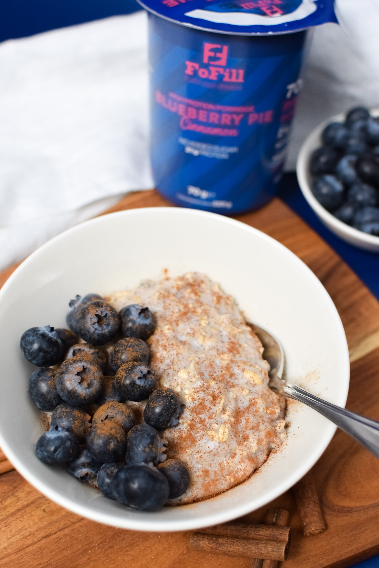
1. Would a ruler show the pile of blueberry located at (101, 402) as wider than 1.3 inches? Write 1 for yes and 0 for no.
1
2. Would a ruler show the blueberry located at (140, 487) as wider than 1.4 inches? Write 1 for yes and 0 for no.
0
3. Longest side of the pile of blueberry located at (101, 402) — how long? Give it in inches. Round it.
3 inches end to end.
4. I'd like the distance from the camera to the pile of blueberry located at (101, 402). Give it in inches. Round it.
It's 11 inches away.
